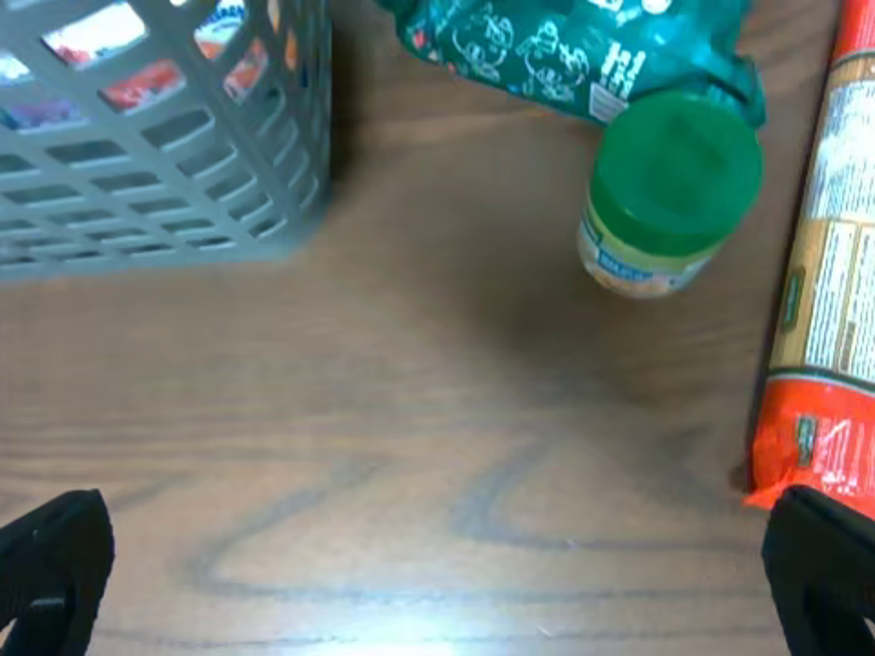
Trimming the image upward from its lower edge, which of the green-lidded jar or the teal packet at (x=580, y=55) is the last to be trimmed off?
The teal packet.
If this photo were cut into a left photo and a right photo, which one, left or right, would the green-lidded jar mostly be missing from?
Left.
Plotting raw top-origin pixel (x, y) centers on a standard y-up chart, which point sits nearer the chart's top, the green-lidded jar or the teal packet at (x=580, y=55)?
The green-lidded jar.
